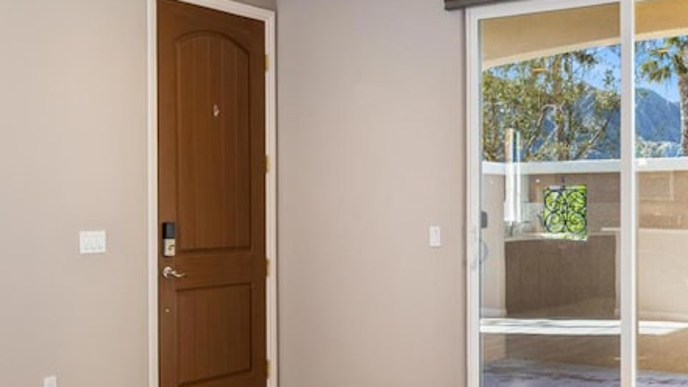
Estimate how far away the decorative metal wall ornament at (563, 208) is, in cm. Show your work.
Opposite edges: (564, 184), (564, 238)
True size: about 28.4 cm
Apparent size = 238 - 184 = 54 px
Focal length: about 940 px
Distance from the camera = focal length * true size / apparent size = 940 * 28.4 / 54 = 494.4 cm
